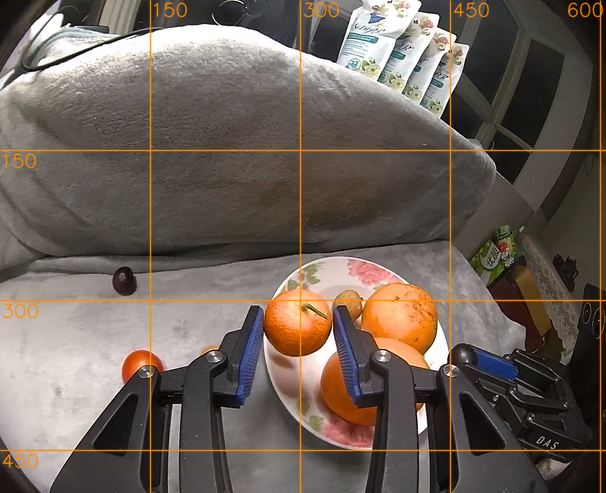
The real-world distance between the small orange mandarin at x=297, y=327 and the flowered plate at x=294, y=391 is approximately 0.064m.
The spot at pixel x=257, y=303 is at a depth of 0.202m.
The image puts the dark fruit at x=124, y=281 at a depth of 0.157m.
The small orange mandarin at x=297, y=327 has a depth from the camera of 0.106m.
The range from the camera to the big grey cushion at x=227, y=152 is 0.139m.
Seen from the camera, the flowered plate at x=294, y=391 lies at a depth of 0.135m.
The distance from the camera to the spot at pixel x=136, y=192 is 0.132m.
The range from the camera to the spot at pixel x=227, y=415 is 0.129m.
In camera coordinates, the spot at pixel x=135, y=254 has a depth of 0.184m.
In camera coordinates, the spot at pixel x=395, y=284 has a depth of 0.192m.
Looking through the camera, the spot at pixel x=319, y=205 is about 0.211m away.
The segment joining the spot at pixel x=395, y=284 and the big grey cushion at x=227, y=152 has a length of 0.171m.
